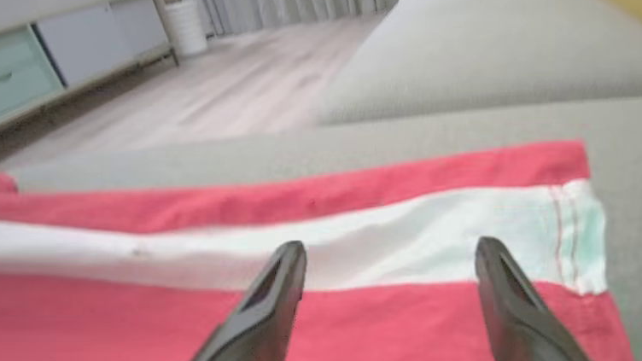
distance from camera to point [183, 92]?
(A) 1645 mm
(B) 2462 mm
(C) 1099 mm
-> (B)
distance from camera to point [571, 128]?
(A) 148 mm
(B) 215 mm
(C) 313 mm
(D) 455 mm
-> (C)
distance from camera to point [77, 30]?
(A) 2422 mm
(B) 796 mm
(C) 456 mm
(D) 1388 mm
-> (A)
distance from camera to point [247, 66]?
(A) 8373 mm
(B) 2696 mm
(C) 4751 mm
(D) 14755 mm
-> (B)
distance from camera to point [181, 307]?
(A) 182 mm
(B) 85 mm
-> (A)
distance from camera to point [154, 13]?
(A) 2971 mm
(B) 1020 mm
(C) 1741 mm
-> (A)
